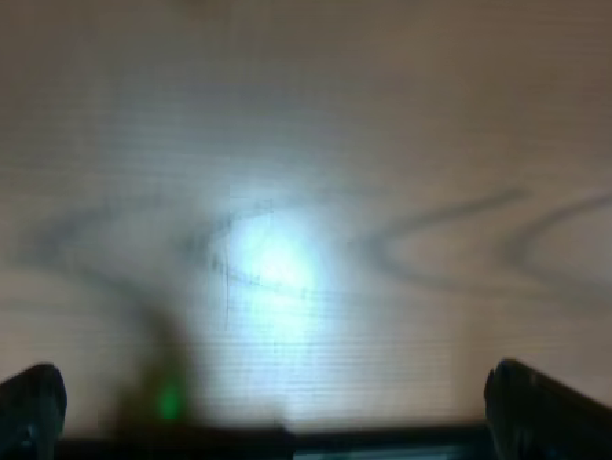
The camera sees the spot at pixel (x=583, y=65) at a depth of 25 cm.
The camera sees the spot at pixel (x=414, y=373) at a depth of 34 cm.
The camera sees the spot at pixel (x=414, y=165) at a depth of 26 cm.
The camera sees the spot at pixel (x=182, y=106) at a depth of 23 cm.
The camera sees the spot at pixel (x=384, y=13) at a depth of 22 cm.
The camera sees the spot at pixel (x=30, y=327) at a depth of 28 cm.
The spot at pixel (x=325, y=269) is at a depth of 29 cm.
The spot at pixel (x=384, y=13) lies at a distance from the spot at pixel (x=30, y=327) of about 28 cm.
